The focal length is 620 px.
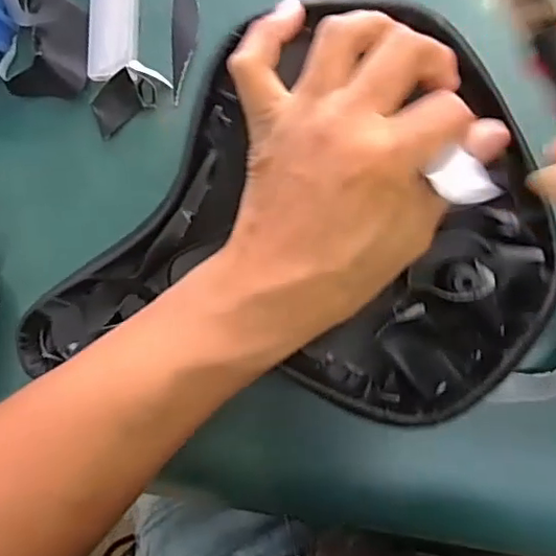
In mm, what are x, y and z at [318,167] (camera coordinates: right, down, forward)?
(14, -41, 219)

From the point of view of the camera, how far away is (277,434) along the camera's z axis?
0.31m

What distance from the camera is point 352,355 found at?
27.5 cm

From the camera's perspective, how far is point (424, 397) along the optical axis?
0.856ft

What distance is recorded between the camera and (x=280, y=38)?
0.24 m

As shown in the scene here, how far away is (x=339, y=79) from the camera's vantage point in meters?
0.23

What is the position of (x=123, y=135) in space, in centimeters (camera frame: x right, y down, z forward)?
(-8.5, -8.0, 32.6)

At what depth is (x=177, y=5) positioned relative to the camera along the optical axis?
12.67 inches

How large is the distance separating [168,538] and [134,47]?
0.34 m

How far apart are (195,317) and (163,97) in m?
0.15

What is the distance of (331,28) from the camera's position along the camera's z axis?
231 millimetres

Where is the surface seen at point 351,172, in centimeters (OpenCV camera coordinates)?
(2.5, -3.8, 21.3)

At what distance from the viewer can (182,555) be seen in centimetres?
44.6

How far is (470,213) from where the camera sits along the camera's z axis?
266mm
